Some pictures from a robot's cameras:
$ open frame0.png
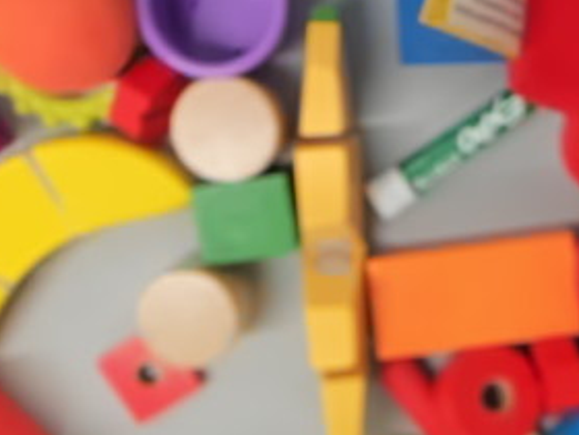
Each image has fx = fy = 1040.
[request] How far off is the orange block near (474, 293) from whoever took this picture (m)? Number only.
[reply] 0.443
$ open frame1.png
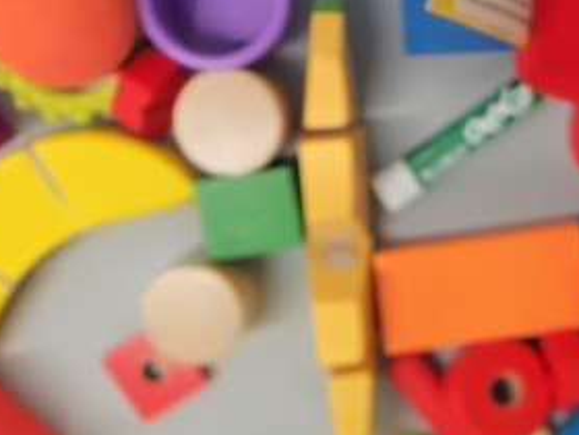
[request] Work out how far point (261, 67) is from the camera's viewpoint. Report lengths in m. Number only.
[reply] 0.453
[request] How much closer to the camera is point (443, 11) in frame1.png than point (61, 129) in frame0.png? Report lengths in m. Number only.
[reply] 0.154
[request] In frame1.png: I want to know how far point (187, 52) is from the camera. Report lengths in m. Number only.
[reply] 0.416
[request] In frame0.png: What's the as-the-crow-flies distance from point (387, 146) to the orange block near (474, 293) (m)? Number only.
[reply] 0.075
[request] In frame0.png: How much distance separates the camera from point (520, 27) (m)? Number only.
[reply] 0.360
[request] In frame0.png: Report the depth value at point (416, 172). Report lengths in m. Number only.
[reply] 0.442
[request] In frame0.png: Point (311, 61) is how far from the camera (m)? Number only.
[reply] 0.416
